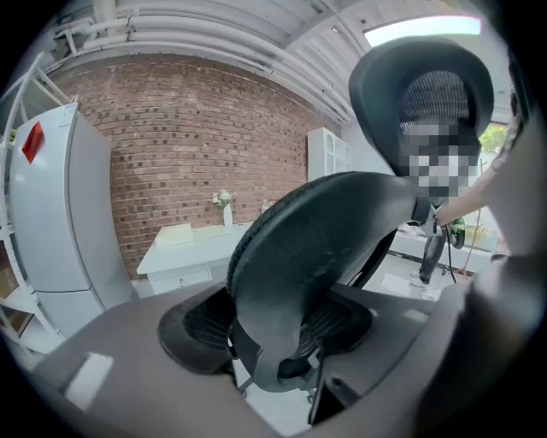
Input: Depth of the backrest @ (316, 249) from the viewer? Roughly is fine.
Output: roughly 64 mm
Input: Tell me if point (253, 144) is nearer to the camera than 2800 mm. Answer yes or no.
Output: yes
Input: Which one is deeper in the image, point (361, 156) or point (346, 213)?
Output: point (361, 156)
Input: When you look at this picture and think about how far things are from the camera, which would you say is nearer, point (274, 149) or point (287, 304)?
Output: point (287, 304)
